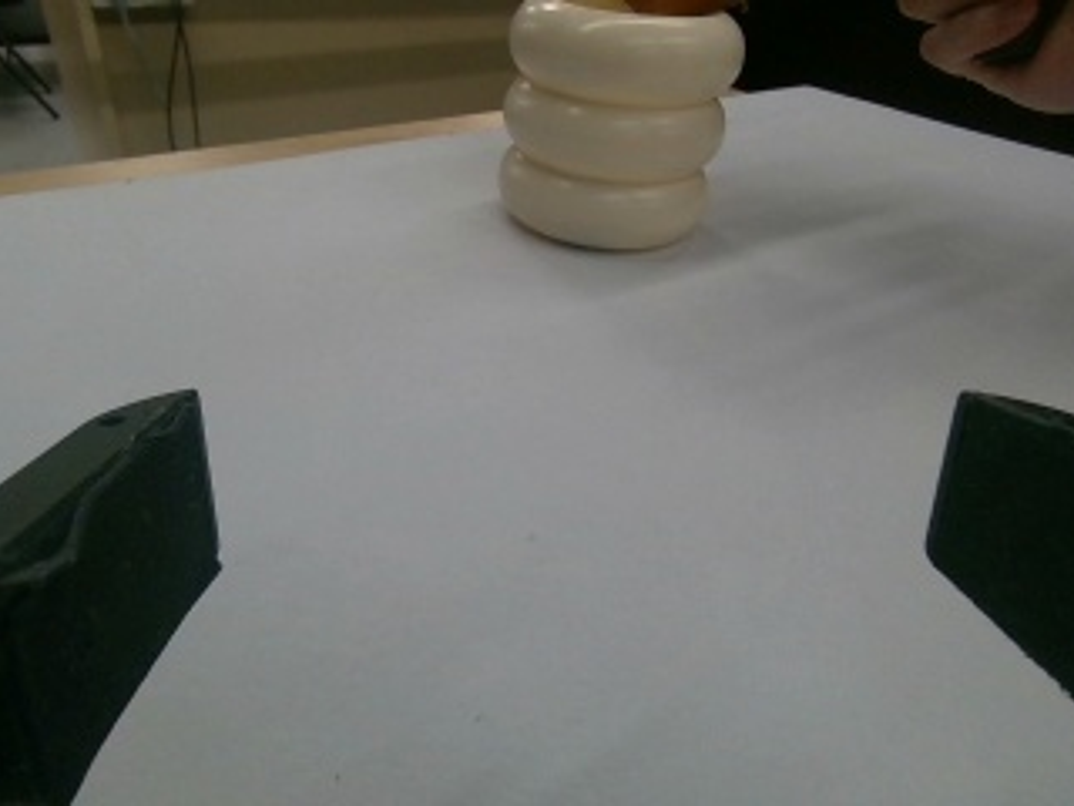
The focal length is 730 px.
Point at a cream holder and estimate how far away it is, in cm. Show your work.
Pixel: (615, 119)
Opposite edges: (504, 115), (721, 134)
Span in the image = √((721 - 504)² + (134 - 115)²) = 218 px
True span ≈ 9.8 cm
Depth = focal length · true span / span in the image = 730 · 9.8 / 218 = 32.8 cm
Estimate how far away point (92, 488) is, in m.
0.068
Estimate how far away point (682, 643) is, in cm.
16.9
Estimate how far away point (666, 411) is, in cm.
24.4
